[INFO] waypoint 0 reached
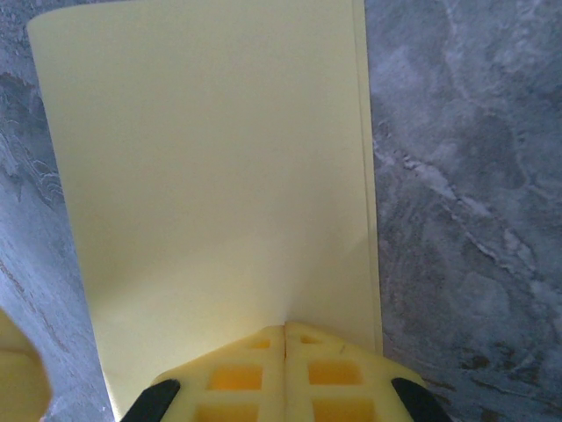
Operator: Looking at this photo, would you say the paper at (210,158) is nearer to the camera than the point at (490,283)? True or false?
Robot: false
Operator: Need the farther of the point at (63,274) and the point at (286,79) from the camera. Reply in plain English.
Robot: Of the point at (63,274) and the point at (286,79), the camera is farther from the point at (63,274).
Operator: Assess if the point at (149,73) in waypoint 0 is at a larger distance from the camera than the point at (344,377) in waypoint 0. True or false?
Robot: true
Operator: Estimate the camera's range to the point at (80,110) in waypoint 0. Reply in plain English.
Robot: The camera depth at the point at (80,110) in waypoint 0 is 12.3 centimetres.
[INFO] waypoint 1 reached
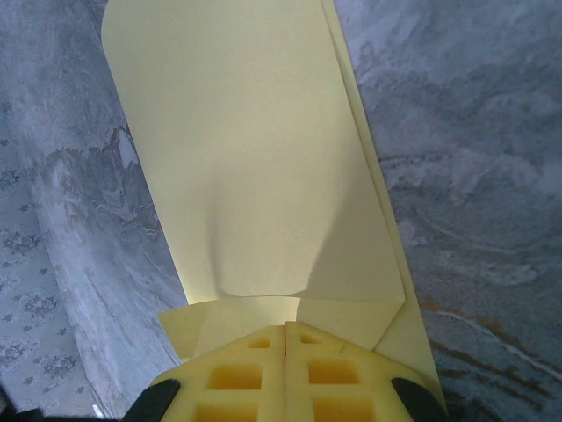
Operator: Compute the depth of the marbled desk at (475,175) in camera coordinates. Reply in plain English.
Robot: The range from the camera to the marbled desk at (475,175) is 5.0 centimetres.
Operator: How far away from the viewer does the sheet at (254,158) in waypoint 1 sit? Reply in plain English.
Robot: The image puts the sheet at (254,158) in waypoint 1 at a depth of 8.7 centimetres.
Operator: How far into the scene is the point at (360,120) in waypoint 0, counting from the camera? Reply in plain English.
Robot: The camera sees the point at (360,120) in waypoint 0 at a depth of 7.0 centimetres.
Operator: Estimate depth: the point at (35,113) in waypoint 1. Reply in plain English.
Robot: In camera coordinates, the point at (35,113) in waypoint 1 has a depth of 32.9 centimetres.
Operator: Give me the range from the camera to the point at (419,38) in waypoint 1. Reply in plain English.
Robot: As far as I can tell, the point at (419,38) in waypoint 1 is 5.1 centimetres from the camera.
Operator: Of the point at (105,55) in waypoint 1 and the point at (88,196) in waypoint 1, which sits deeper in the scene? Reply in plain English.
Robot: From the camera's viewpoint, the farther of the point at (105,55) in waypoint 1 and the point at (88,196) in waypoint 1 is the point at (88,196) in waypoint 1.
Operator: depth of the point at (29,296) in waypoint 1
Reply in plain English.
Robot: The camera sees the point at (29,296) in waypoint 1 at a depth of 58.3 centimetres.
